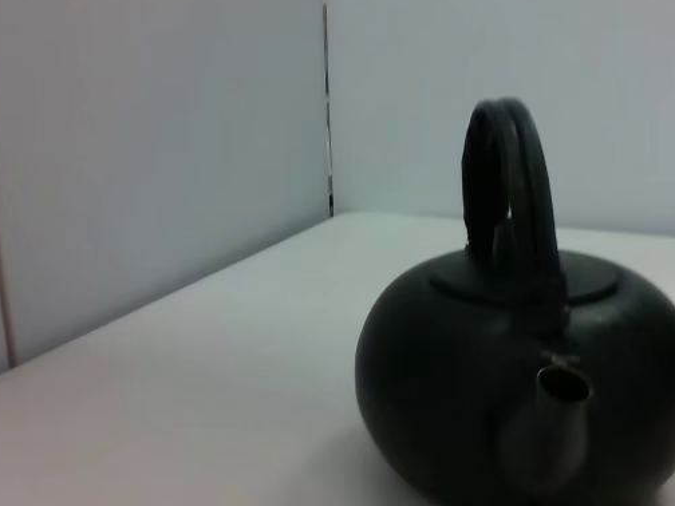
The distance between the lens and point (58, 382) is 453 mm.
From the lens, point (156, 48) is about 556 mm away.
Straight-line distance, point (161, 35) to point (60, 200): 143 mm.
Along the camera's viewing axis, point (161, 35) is 560 mm out.
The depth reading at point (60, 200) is 495 mm.
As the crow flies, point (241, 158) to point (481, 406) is 427 mm.
